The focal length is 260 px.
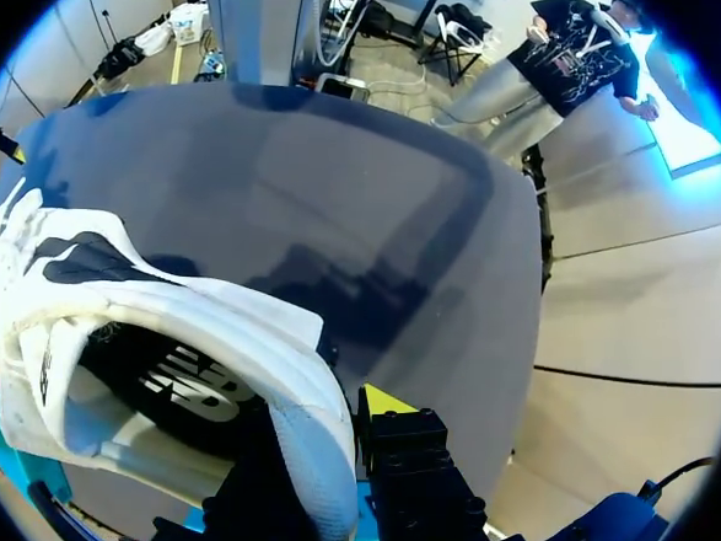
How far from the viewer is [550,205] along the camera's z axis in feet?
5.030

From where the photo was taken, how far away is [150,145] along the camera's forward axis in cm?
29.4

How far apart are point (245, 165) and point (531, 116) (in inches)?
53.63

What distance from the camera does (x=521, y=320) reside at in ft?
1.458

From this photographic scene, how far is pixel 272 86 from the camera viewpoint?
14.54 inches

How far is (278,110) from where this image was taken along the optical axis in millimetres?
365

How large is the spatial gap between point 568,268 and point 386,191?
5.239 feet

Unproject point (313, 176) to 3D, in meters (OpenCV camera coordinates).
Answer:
(-0.067, -0.140, 0.364)

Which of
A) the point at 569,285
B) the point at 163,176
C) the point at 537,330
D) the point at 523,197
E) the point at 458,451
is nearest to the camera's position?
the point at 163,176

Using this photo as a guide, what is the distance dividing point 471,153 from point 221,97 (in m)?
0.495

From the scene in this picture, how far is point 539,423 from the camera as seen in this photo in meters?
0.978

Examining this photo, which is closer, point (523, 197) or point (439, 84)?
point (523, 197)

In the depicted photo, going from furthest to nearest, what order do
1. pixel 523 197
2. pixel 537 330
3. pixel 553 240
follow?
pixel 553 240, pixel 523 197, pixel 537 330

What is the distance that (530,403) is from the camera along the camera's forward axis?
1.065m

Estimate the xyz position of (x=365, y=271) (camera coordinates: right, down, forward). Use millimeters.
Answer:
(7, 1, 364)

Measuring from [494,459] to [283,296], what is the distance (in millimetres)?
533

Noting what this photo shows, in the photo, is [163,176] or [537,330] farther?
[537,330]

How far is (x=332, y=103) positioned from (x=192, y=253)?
0.342 meters

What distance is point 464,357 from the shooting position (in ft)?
1.287

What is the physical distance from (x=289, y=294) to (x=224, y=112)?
1.093 ft

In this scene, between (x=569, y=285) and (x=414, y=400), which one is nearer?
(x=414, y=400)

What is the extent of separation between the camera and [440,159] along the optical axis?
0.439 m

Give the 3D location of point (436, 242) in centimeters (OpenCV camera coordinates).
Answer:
(12.3, -4.5, 40.5)
